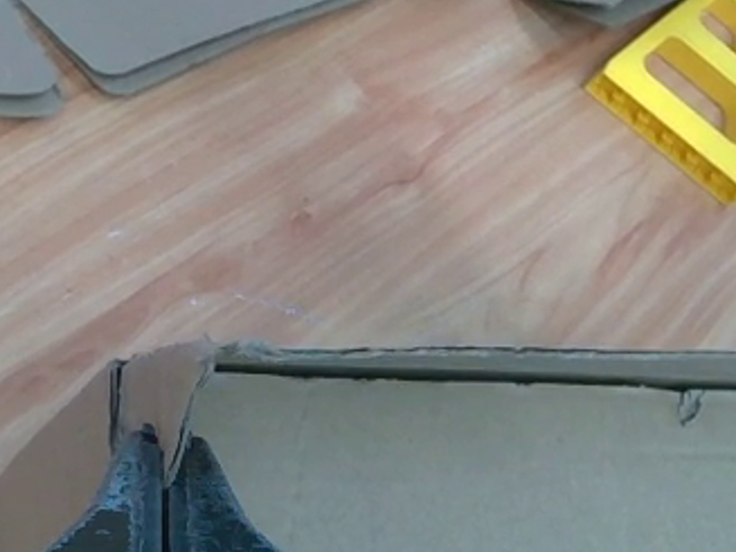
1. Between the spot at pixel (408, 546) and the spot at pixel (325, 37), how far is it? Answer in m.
approx 0.308m
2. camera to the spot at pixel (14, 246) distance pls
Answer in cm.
Looks like 34.8cm.
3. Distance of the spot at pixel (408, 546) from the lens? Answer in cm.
It's roughly 19.1cm from the lens.
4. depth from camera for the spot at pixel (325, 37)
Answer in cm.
45.3cm from the camera.
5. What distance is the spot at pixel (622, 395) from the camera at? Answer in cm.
That's 22.2cm.
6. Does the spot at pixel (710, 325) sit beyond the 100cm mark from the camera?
no
